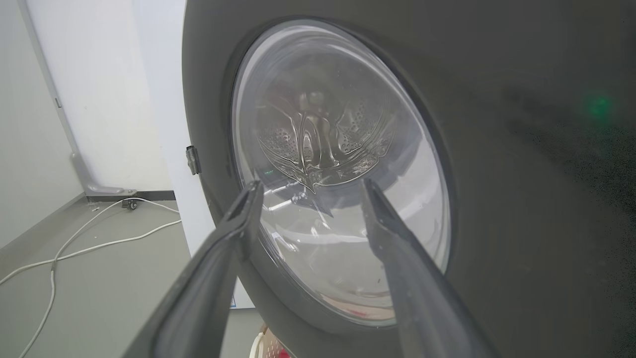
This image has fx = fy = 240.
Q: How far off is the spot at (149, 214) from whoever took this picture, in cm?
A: 104.4
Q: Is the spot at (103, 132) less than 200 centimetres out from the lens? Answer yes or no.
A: Yes.
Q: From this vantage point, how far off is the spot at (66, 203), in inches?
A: 38.5
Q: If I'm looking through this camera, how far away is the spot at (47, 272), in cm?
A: 74.8
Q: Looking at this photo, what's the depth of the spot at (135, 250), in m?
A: 0.852
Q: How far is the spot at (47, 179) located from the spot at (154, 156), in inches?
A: 15.1
